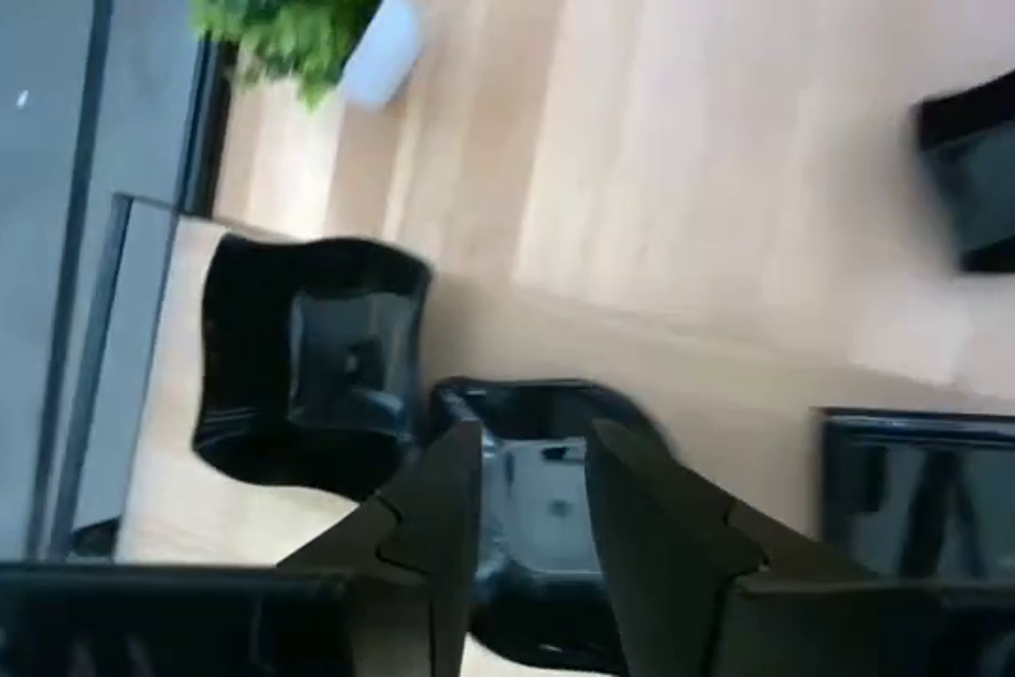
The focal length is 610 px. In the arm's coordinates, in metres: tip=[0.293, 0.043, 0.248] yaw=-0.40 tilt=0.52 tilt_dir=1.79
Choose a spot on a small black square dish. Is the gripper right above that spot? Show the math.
Small black square dish: at (985, 125)
Where the gripper would land: (621, 407)
Gap right in the image ≈ 0.172 m
Gap up in the image ≈ 0.135 m
Image right, in the arm's axes = (cos(yaw), sin(yaw)) = (cos(-0.40), sin(-0.40)) = (0.921, -0.389)
Image up, in the arm's axes = (-sin(yaw), cos(yaw)) = (0.389, 0.921)
Move = gap right * image right + gap up * image up = 0.172 * (0.921, -0.389) + 0.135 * (0.389, 0.921) = (0.211, 0.057) m
Target = tip + move = (0.293, 0.043) + (0.211, 0.057) = (0.504, 0.100) m
Distance to move = sqrt(0.211^2 + 0.057^2) = 0.219 m
Lined up (within 0.02 m)? 0.219 >= 0.02, so no
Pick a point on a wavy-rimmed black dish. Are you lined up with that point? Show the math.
Wavy-rimmed black dish: at (542, 621)
Where the gripper would land: (621, 407)
Gap right in the image ≈ -0.012 m
Gap up in the image ≈ -0.061 m
Image right, in the arm's axes = (cos(yaw), sin(yaw)) = (cos(-0.40), sin(-0.40)) = (0.921, -0.389)
Image up, in the arm's axes = (-sin(yaw), cos(yaw)) = (0.389, 0.921)
Move = gap right * image right + gap up * image up = -0.012 * (0.921, -0.389) + (-0.061) * (0.389, 0.921) = (-0.035, -0.052) m
Target = tip + move = (0.293, 0.043) + (-0.035, -0.052) = (0.258, -0.009) m
Distance to move = sqrt((-0.035)^2 + (-0.052)^2) = 0.063 m
Lined up (within 0.02 m)? 0.063 >= 0.02, so no
